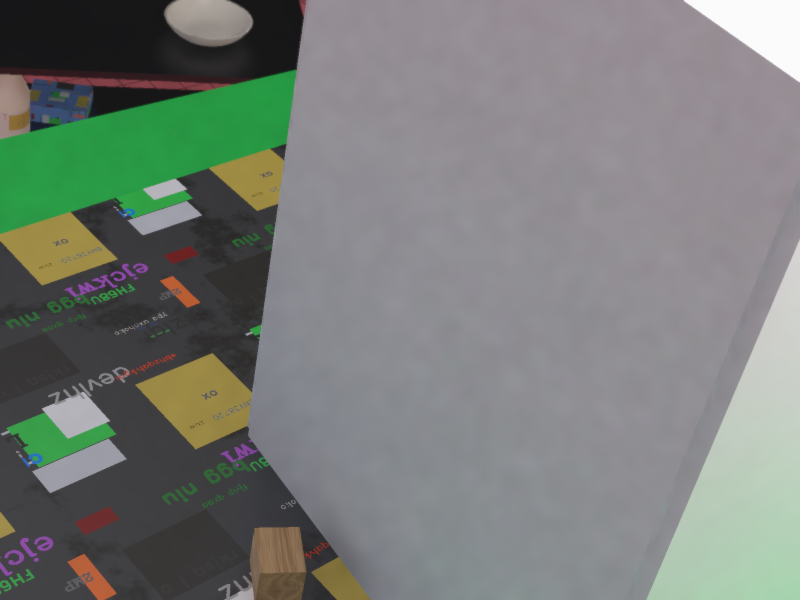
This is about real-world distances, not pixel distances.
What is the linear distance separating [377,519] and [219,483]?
4.75 inches

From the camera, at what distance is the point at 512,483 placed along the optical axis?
2.085 ft

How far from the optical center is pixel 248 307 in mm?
952

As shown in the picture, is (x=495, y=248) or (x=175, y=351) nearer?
(x=495, y=248)

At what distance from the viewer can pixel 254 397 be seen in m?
0.84

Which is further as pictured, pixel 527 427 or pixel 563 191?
pixel 527 427

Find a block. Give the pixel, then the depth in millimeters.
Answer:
[277, 564], 752 millimeters

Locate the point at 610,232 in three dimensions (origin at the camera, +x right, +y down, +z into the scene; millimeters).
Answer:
(80, -26, 539)

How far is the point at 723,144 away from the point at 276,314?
1.183 ft

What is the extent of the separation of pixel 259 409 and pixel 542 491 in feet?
0.86

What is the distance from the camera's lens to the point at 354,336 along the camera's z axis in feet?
2.37

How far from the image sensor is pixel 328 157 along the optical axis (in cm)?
70.0

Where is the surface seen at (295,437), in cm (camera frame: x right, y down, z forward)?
(-5.9, 7.8, 80.6)

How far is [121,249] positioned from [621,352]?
0.51 m

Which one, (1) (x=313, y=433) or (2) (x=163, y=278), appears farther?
(2) (x=163, y=278)

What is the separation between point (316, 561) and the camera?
793mm

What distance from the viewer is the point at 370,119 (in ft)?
2.16

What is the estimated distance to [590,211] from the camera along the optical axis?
54.6 cm
